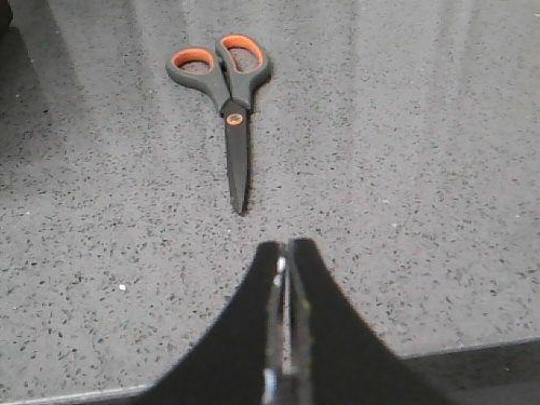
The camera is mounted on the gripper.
Is the scissors near (231,80) beyond where the jaws end up after a 600 millimeters advance along their pointing direction?
=> Nope
The scissors near (231,80) - right of the hand or not?
=> Nope
